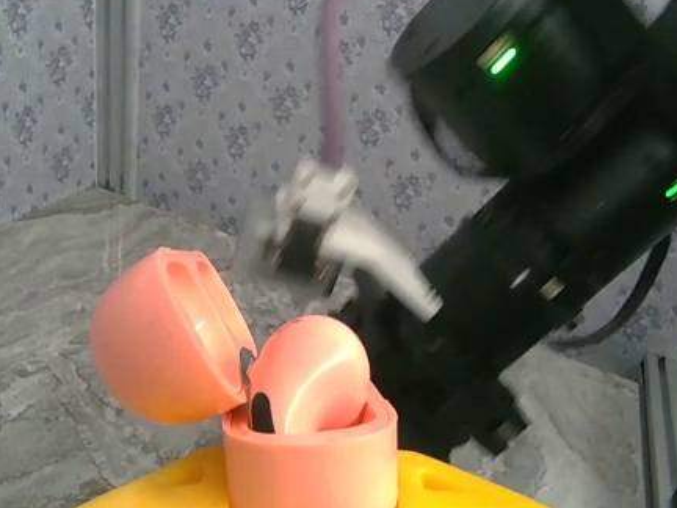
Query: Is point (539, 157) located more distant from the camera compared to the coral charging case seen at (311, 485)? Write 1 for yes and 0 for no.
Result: 1
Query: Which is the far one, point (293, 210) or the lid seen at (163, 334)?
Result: Point (293, 210)
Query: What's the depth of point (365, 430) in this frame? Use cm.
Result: 6.9 cm
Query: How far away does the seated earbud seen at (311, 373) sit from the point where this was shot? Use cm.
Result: 7.4 cm
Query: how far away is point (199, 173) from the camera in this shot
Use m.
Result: 0.858 m
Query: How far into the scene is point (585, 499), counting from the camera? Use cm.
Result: 49.4 cm
